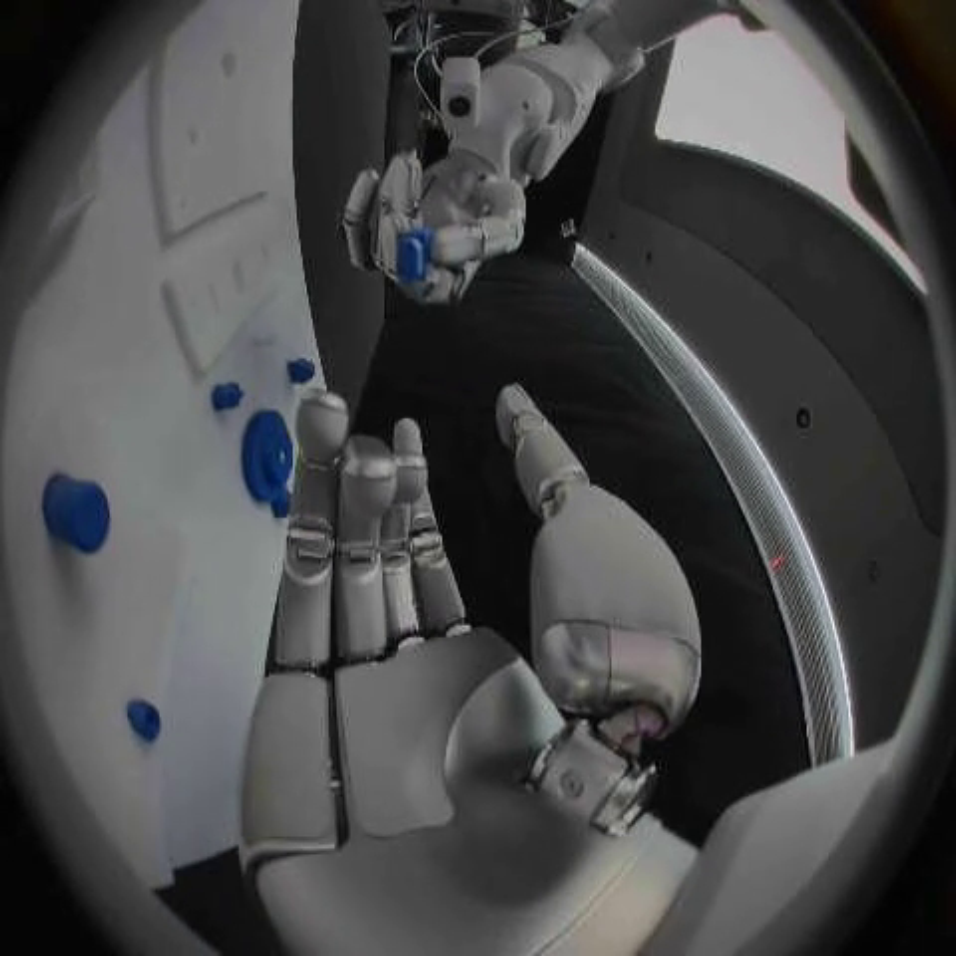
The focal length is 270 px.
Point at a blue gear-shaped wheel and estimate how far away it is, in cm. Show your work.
Position in the image: (267, 447)
Opposite edges: (268, 411), (268, 502)
Apparent size = 502 - 411 = 91 px
True size ≈ 5.9 cm
Distance from the camera = focal length · true size / apparent size = 270 · 5.9 / 91 = 17.5 cm
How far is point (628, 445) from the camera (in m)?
1.077
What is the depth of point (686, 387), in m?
1.356
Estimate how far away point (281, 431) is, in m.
0.188
